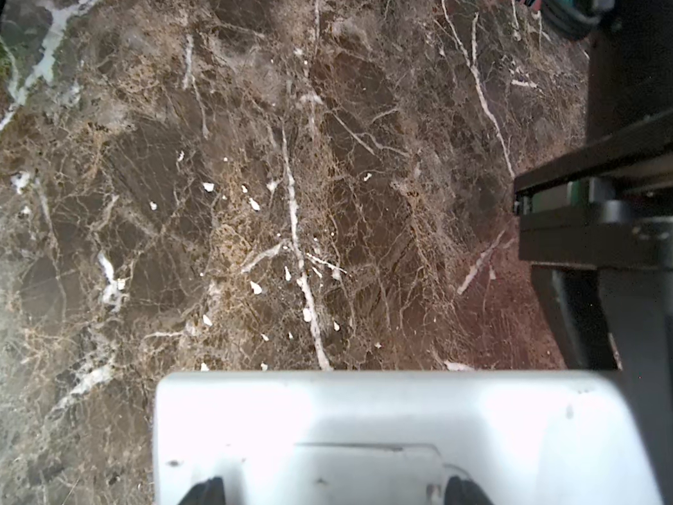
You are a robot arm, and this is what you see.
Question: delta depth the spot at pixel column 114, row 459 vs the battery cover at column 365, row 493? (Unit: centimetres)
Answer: 10.3cm

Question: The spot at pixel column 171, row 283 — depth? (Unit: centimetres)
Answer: 24.7cm

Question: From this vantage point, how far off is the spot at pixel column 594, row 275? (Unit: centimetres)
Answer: 12.0cm

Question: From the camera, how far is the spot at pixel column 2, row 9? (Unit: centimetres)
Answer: 26.8cm

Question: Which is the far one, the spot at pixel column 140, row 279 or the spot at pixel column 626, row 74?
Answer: the spot at pixel column 140, row 279

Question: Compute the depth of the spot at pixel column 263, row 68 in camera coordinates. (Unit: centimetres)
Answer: 33.6cm

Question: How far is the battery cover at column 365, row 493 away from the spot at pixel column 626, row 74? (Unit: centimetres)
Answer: 10.9cm

